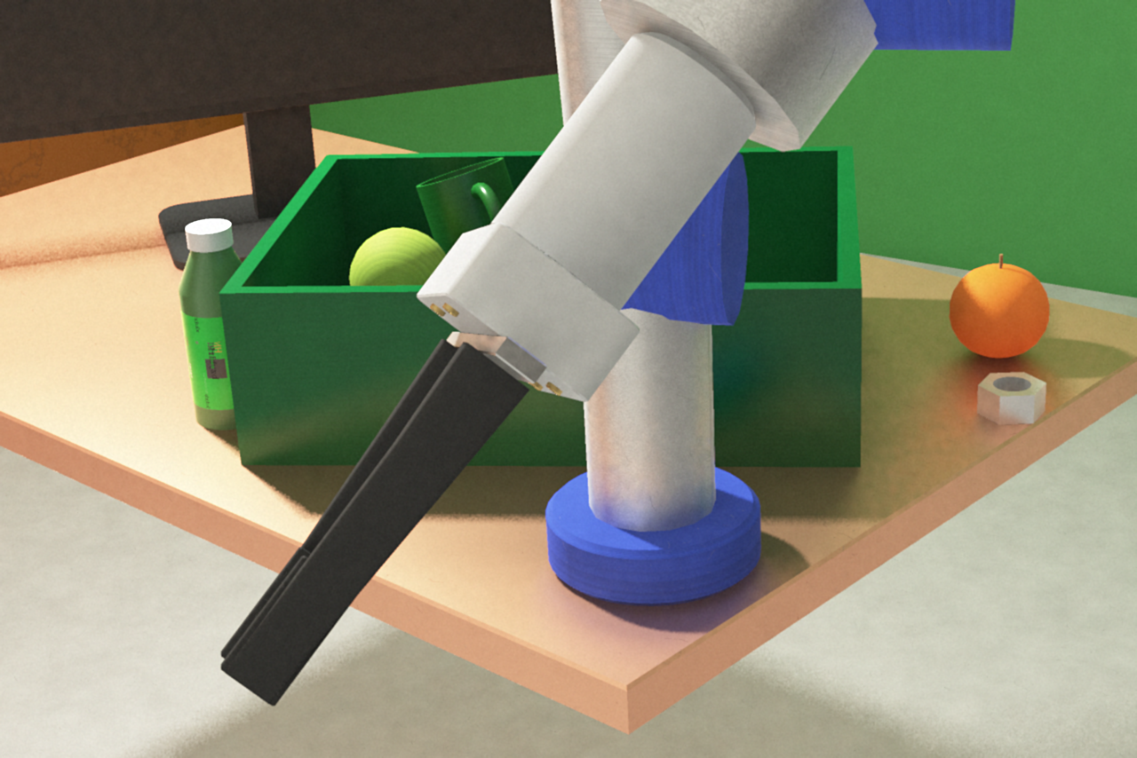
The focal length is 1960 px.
the nut at pixel [1011, 398] to point [608, 551] depth separation:
0.19m
nearer item, point [135, 145] vs point [100, 86]:
point [100, 86]
Euclidean point [100, 86]–point [608, 551]:
0.77m
